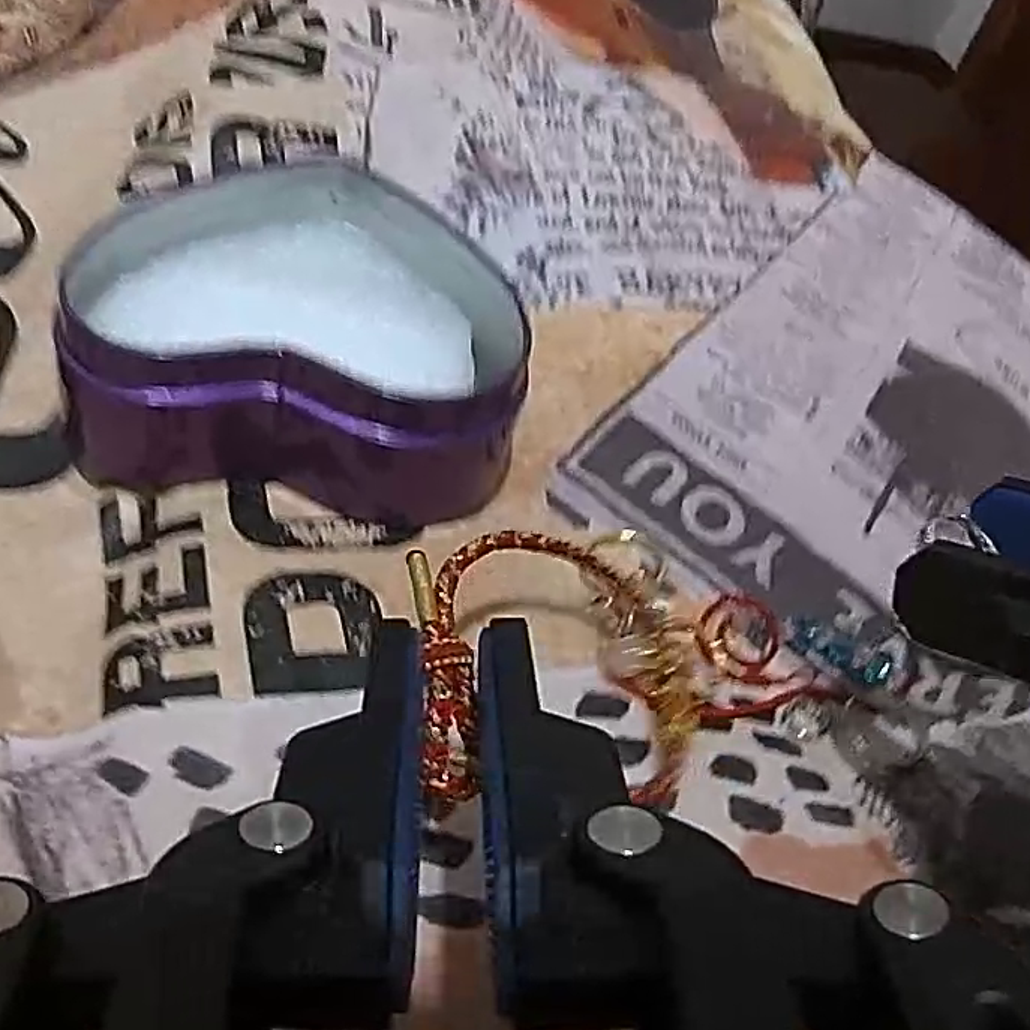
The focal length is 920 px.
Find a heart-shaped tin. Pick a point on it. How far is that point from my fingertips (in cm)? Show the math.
Where the fingertips would meet: pixel (454, 657), depth ≈ 13.1 cm
Heart-shaped tin: pixel (293, 383), depth ≈ 17.4 cm
Ahead = object depth - fingertip depth = 17.4 - 13.1 = 4.3 cm
Right of the fingertips ≈ -3.1 cm
Down from the fingertips ≈ -4.1 cm
Distance = sqrt(ahead^2 + right^2 + down^2) = sqrt(4.3^2 + (-3.1)^2 + (-4.1)^2) = 6.7 cm
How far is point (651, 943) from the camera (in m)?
0.067
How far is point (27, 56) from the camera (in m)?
0.420
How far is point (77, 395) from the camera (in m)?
0.175
